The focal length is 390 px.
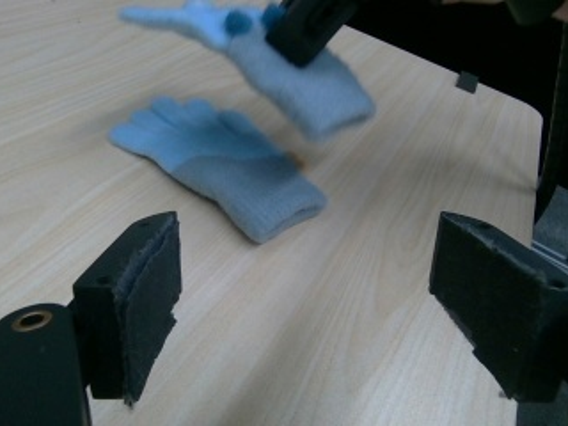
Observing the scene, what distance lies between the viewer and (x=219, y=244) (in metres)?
0.197

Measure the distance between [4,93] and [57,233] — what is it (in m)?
0.127

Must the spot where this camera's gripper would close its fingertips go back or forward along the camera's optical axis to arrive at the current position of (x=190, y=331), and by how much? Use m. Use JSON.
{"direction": "forward", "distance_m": 0.048}

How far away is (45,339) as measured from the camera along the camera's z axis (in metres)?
0.059

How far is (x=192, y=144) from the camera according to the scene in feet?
0.753

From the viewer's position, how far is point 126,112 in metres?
0.254

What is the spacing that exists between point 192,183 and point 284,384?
0.369ft

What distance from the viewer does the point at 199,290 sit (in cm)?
17.6

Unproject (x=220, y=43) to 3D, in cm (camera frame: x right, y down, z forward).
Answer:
(-2.8, -7.6, 17.1)

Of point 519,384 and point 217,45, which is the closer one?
point 519,384

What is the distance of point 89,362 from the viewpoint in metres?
0.068

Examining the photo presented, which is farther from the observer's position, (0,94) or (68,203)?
(0,94)

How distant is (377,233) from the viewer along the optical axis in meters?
0.228

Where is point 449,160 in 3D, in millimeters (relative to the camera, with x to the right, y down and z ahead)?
(129, -41, 302)

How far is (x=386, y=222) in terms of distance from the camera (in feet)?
0.776

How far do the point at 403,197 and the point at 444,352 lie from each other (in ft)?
0.349

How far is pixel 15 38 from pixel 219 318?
0.914 feet

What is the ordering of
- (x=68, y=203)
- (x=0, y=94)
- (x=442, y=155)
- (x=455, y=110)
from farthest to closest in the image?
(x=455, y=110), (x=442, y=155), (x=0, y=94), (x=68, y=203)

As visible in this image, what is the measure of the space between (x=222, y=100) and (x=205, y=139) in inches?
2.61

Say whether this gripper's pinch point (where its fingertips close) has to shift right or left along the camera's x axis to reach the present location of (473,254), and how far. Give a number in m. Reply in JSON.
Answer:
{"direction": "right", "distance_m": 0.035}

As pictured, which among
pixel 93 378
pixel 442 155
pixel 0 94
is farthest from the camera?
pixel 442 155

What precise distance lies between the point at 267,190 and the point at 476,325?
0.137 m

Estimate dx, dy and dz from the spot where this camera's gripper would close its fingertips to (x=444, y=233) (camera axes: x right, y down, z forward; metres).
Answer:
(0.033, -0.002, -0.018)

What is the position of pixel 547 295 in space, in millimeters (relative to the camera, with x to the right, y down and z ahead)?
(46, 14, 67)

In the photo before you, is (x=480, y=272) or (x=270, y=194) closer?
(x=480, y=272)

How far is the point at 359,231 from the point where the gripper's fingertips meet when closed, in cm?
11.8

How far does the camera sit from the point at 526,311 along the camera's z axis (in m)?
0.071
